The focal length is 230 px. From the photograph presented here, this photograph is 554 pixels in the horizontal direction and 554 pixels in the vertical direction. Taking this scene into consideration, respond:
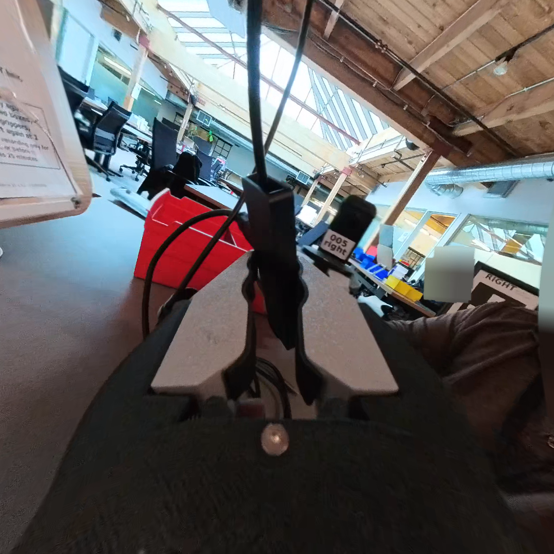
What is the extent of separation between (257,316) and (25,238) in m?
0.329

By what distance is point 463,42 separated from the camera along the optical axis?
268.7cm

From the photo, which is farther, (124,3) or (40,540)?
(124,3)

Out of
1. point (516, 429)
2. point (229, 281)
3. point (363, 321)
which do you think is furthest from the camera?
point (516, 429)

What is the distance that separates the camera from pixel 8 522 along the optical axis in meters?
0.112

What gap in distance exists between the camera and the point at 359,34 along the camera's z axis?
10.997 ft

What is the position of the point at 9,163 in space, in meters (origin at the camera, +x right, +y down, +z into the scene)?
(-0.216, -0.091, 0.188)

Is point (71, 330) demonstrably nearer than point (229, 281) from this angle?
No

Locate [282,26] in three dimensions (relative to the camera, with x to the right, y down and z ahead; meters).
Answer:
(0.085, -3.586, 3.322)

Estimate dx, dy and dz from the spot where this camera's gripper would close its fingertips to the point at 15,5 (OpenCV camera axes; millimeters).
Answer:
(-226, -220, 49)

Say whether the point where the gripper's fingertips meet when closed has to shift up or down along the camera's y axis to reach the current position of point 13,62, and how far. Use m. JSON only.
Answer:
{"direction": "up", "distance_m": 0.168}

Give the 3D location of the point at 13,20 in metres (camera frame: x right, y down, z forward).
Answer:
(-0.226, -0.221, 0.200)

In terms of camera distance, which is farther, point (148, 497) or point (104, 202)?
point (104, 202)

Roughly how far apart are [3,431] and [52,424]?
0.021 meters

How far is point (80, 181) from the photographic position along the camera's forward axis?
0.273 meters

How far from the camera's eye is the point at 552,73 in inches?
98.07

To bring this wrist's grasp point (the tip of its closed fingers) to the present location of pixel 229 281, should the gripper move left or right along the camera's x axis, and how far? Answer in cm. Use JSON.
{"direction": "left", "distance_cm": 2.1}

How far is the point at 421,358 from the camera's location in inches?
2.81

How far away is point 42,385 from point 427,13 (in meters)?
4.312

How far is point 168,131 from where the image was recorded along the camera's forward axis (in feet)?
6.539

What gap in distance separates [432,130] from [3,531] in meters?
5.205

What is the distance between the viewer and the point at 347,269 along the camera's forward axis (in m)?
0.293

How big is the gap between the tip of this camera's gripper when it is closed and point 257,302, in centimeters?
27.0

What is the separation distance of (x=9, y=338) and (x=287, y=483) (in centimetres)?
25.4

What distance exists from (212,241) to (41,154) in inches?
7.51

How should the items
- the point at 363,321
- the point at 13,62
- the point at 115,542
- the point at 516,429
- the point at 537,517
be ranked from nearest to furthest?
the point at 115,542
the point at 363,321
the point at 13,62
the point at 537,517
the point at 516,429

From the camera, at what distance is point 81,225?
0.390 meters
